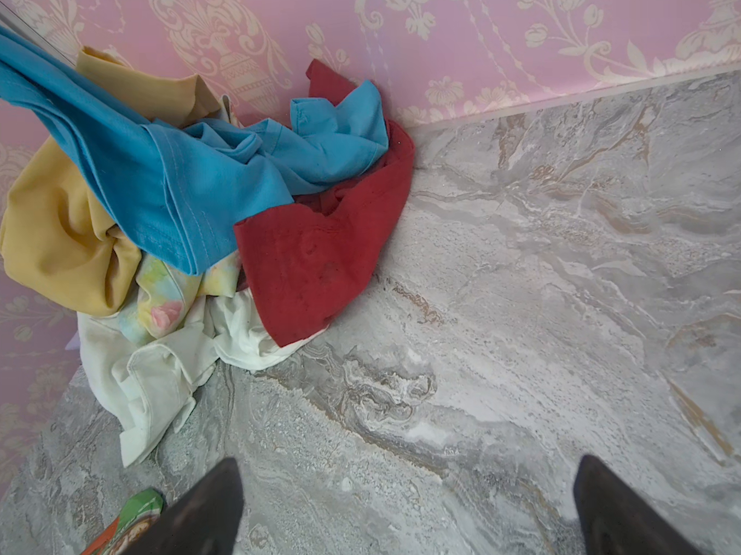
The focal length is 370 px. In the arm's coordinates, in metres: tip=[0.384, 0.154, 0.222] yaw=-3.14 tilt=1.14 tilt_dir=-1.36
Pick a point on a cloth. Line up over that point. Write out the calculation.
Cloth: at (194, 175)
Where the gripper would land: (528, 521)
Offset right in the image ≈ -0.175 m
Offset up in the image ≈ 0.201 m
Image right, in the arm's axes = (cos(yaw), sin(yaw)) = (cos(-3.14), sin(-3.14)) = (-1.000, -0.002)
Image up, in the arm's axes = (-sin(yaw), cos(yaw)) = (0.002, -1.000)
Move = offset right * image right + offset up * image up = -0.175 * (-1.000, -0.002) + 0.201 * (0.002, -1.000) = (0.175, -0.201) m
New position = tip + move = (0.384, 0.154) + (0.175, -0.201) = (0.559, -0.047) m
Distance to move = sqrt(0.175^2 + (-0.201)^2) = 0.267 m
Lined up already (within 0.02 m)? 0.267 >= 0.02, so no
